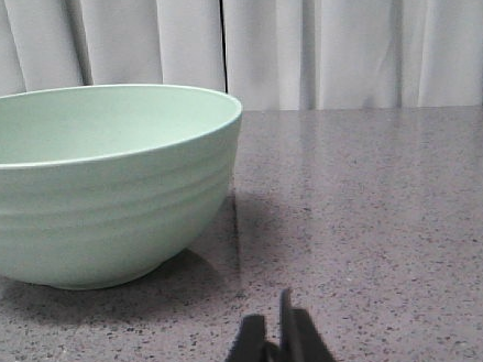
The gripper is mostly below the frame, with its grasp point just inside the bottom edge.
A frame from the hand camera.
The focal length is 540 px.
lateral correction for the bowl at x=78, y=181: Left 89 mm.
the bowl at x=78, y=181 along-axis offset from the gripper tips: 135 mm.
